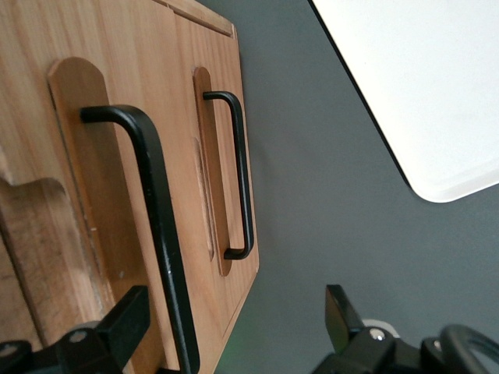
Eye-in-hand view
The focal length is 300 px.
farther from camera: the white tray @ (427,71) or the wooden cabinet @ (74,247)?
The white tray is farther.
